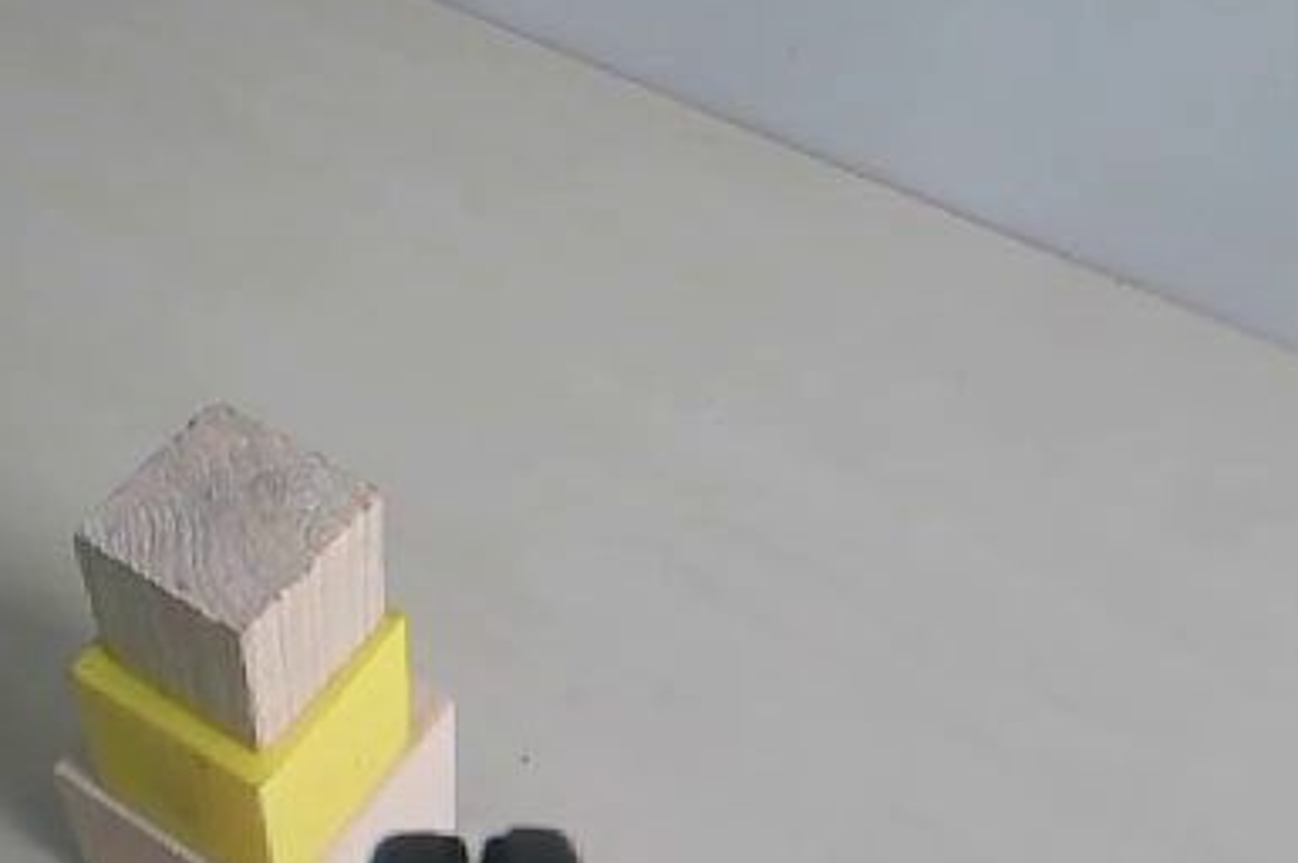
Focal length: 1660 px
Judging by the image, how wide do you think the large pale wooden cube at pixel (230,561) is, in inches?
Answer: about 2.7 in
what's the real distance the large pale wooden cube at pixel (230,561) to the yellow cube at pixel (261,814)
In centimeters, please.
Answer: about 7.0 cm
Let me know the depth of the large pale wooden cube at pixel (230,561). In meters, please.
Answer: about 0.361 m
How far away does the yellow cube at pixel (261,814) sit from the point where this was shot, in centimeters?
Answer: about 39.4 cm
